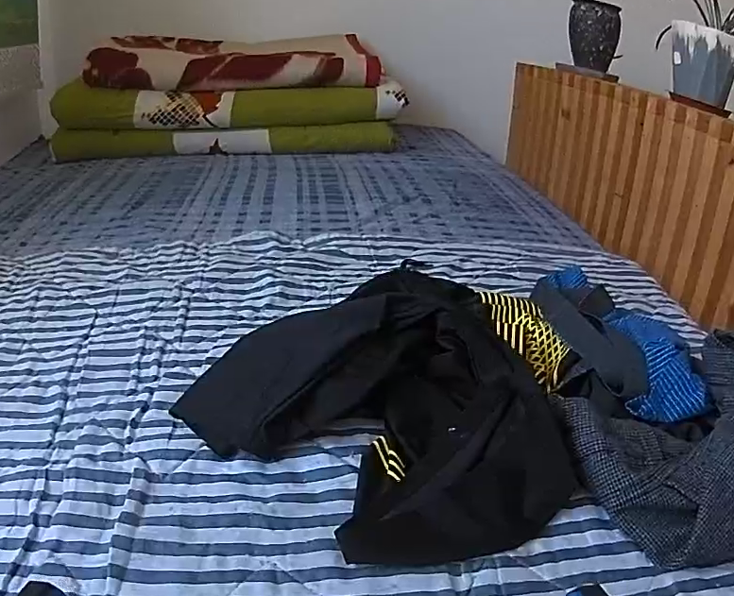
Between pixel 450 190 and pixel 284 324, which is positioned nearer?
pixel 284 324

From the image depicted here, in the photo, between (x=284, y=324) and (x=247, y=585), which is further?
(x=284, y=324)

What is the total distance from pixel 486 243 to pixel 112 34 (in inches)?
53.47

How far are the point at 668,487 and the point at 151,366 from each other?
0.411 metres

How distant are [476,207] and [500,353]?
621mm

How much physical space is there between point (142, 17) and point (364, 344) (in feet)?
5.018

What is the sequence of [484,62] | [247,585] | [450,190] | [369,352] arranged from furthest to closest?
[484,62] > [450,190] > [369,352] > [247,585]

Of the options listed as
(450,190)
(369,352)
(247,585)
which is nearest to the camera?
(247,585)

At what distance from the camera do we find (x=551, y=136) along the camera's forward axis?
46.51 inches

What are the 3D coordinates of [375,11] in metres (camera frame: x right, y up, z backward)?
(0.043, 0.872, -1.610)

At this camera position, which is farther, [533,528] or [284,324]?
[284,324]

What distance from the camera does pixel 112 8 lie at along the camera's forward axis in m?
1.463

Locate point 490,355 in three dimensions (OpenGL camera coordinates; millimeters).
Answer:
(93, -41, -428)

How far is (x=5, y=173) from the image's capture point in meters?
1.231

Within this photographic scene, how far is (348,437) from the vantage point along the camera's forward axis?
0.401m

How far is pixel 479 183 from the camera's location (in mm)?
1186

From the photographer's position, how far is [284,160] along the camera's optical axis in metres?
1.274

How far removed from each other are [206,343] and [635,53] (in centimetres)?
185.1

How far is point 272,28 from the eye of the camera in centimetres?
159.4

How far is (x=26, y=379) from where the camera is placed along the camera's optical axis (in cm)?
44.4

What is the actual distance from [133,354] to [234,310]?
117mm

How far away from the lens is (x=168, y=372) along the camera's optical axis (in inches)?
18.08

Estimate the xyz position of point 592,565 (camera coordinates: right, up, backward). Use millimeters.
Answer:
(144, -157, -312)
